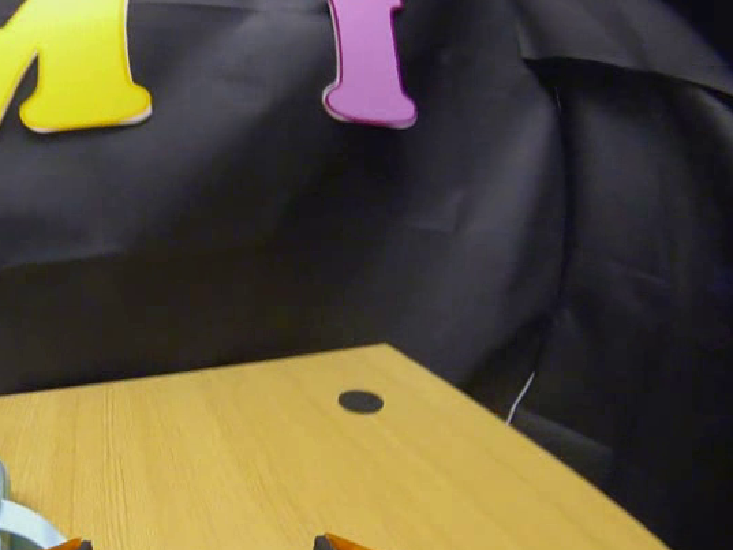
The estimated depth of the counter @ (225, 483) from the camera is 27 cm.
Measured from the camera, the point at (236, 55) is 45 cm away.
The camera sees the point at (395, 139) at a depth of 60 cm.
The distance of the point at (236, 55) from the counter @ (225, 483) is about 51 cm.
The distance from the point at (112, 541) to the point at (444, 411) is 35 cm.
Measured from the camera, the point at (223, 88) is 45 cm away.
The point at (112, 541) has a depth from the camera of 19 cm.
